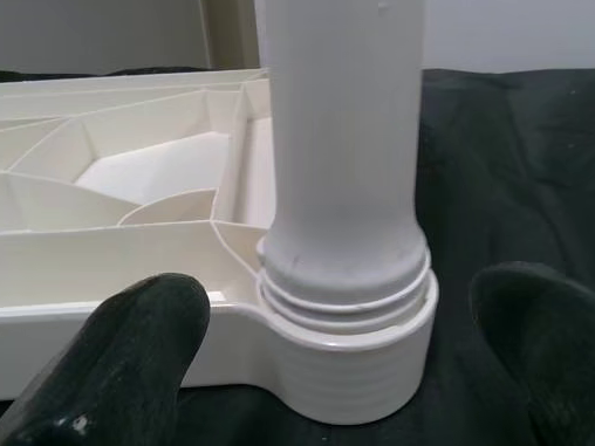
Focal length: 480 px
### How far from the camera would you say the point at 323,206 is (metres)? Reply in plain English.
Along the camera's viewing axis, the point at 323,206 is 0.109 metres out.

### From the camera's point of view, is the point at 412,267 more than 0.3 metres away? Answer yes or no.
No

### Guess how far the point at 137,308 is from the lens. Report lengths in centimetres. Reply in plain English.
Seen from the camera, the point at 137,308 lies at a depth of 7.6 centimetres.

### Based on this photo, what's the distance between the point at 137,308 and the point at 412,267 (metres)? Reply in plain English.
Measured in 3D, the distance from the point at 137,308 to the point at 412,267 is 0.069 metres.

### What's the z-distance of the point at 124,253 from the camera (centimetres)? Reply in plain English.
From where the picture was taken, the point at 124,253 is about 14.6 centimetres away.

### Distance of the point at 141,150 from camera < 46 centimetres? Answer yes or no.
Yes

